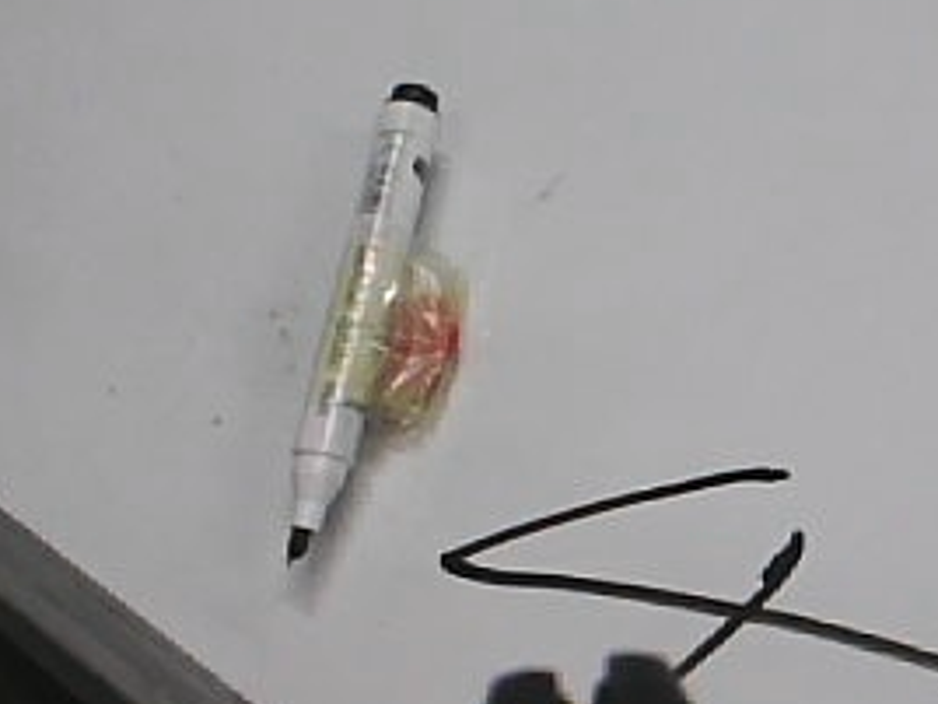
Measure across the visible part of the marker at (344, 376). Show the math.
Actual size ≈ 13.3 cm
Endpoints: (298, 557), (419, 85)
Apparent size = sqrt((419 - 298)^2 + (557 - 85)^2) = 487 px
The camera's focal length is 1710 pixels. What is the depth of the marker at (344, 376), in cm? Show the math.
Distance from the camera = focal length * actual size / apparent size = 1710 * 13.3 / 487 = 46.7 cm
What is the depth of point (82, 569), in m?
0.463
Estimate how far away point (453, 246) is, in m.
0.458
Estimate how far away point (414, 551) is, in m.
0.421
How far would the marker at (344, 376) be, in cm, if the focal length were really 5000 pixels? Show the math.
Distance from the camera = focal length * actual size / apparent size = 5000 * 13.3 / 487 = 136.6 cm
